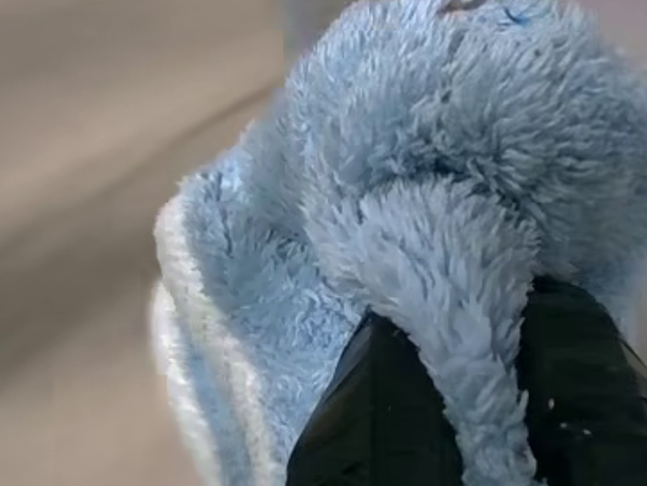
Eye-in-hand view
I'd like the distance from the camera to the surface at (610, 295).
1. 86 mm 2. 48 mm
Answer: 1.
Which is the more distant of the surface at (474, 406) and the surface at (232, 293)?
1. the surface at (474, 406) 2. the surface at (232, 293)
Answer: 2.
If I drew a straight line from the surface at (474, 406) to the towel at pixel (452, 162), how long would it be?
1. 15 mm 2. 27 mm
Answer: 2.
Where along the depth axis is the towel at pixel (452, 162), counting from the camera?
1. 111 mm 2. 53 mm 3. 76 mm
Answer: 3.
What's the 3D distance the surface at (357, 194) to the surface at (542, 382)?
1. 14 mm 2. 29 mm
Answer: 2.
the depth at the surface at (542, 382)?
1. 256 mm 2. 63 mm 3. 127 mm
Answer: 2.
